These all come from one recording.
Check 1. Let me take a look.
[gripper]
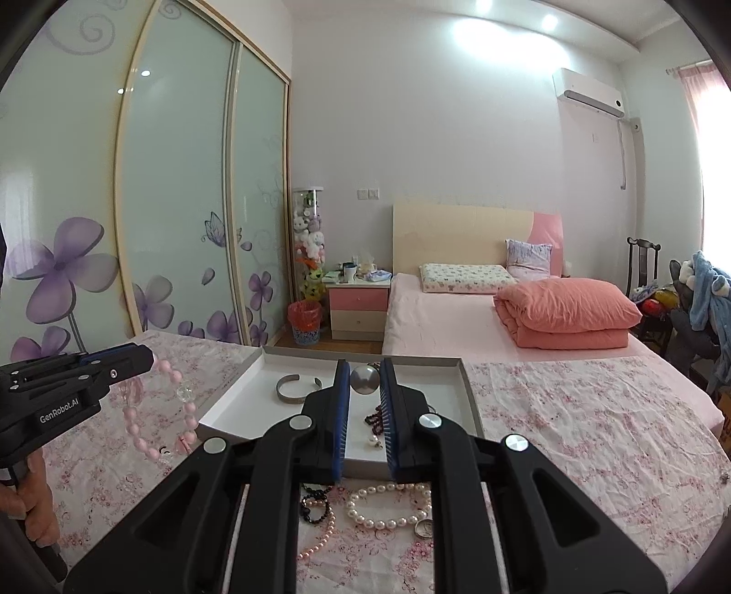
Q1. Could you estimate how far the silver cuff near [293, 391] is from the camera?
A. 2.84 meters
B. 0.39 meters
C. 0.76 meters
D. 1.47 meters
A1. B

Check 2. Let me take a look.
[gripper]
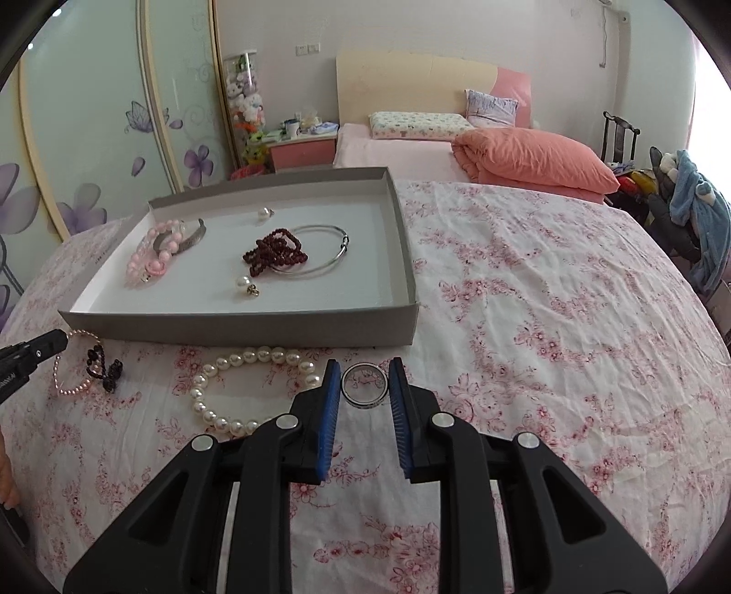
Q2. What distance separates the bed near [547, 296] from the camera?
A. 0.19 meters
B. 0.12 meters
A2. A

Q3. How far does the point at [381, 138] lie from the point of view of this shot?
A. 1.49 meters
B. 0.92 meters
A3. A

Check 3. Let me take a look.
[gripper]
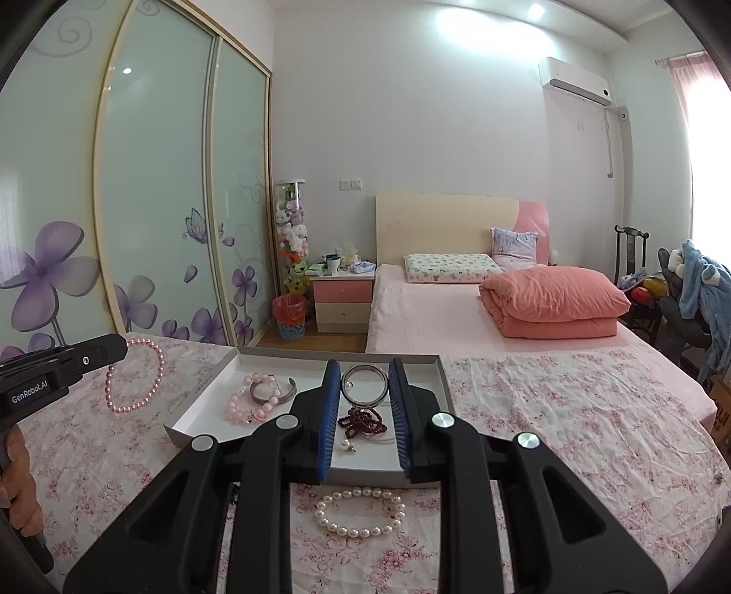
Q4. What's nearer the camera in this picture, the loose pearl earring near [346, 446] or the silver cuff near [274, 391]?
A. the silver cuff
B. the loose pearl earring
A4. B

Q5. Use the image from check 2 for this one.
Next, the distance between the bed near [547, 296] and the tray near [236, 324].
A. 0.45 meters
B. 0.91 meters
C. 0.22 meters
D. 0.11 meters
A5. C

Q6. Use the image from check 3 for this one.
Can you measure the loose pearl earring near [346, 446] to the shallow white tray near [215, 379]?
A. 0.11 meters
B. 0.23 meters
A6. B

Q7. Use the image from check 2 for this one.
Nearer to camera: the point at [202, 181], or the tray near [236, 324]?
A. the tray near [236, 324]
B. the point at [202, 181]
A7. A

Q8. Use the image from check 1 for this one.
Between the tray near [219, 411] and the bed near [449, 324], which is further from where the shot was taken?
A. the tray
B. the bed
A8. B

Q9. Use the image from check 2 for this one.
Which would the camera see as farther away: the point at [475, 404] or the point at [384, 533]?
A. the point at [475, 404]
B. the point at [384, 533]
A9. A

